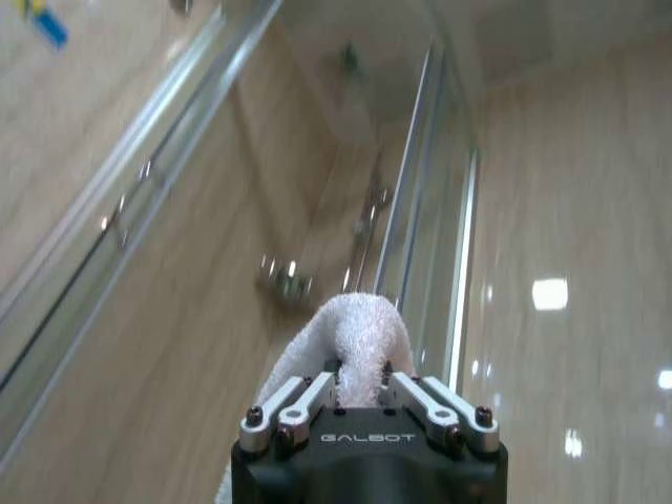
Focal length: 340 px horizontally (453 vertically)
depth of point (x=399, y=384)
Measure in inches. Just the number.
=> 6.7
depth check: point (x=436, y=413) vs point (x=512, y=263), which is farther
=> point (x=512, y=263)
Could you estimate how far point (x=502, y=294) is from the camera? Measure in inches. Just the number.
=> 38.9
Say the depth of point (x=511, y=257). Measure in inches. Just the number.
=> 39.7
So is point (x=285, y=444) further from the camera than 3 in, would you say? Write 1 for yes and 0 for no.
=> 1
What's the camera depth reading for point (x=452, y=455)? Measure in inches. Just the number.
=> 5.0
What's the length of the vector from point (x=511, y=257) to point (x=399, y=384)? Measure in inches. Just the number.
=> 38.1
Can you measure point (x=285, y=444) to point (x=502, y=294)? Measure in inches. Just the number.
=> 39.0
